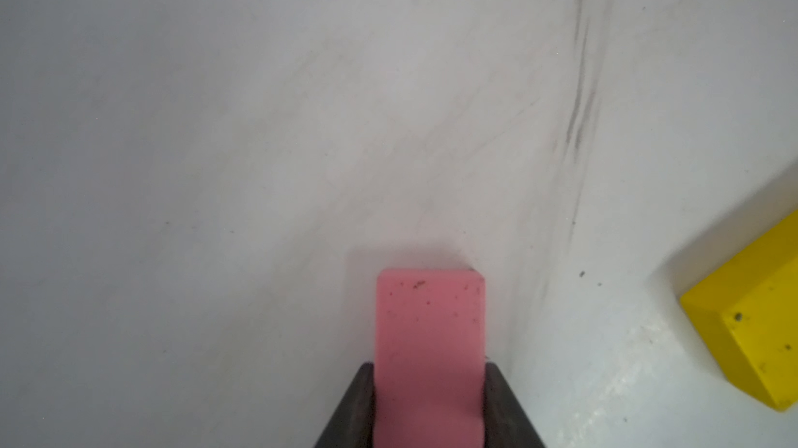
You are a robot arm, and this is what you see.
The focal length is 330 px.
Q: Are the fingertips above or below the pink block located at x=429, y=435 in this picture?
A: above
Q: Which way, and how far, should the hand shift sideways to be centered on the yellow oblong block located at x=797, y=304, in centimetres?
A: right by 9.6 cm
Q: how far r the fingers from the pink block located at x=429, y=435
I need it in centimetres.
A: 1.3 cm
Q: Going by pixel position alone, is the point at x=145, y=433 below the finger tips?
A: yes
